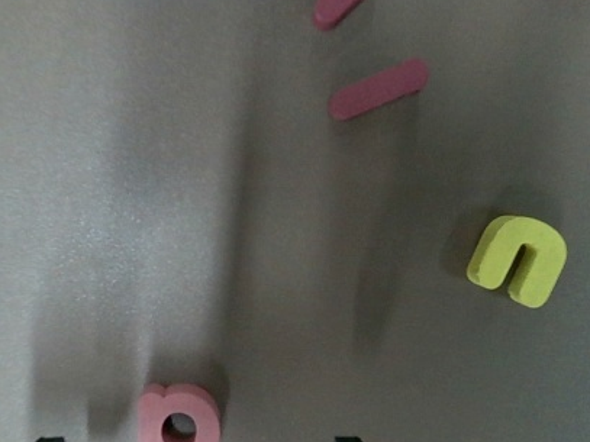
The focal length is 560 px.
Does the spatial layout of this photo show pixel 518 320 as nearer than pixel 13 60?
No

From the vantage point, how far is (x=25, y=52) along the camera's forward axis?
15.7 cm

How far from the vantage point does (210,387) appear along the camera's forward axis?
16.8 cm

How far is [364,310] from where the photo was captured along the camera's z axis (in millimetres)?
173

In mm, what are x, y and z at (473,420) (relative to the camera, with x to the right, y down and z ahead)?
(55, 62, 178)

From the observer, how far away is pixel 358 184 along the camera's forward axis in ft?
0.559

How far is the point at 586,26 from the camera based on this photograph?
0.176 metres

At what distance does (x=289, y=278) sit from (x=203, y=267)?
0.085ft

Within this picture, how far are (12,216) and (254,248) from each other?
73 millimetres

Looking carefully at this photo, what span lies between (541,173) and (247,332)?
100mm

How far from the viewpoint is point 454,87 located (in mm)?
172

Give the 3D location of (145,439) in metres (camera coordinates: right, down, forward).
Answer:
(-0.044, 0.065, 0.160)

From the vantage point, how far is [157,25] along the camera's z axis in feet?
0.529

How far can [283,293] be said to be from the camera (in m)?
0.169

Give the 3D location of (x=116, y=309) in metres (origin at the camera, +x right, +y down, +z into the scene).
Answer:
(-0.054, 0.027, 0.164)

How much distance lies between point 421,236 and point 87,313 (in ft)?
0.338

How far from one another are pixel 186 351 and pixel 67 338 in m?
0.036

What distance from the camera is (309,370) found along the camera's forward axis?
17.1cm

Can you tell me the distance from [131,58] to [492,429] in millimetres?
157

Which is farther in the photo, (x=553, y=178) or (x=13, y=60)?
(x=553, y=178)
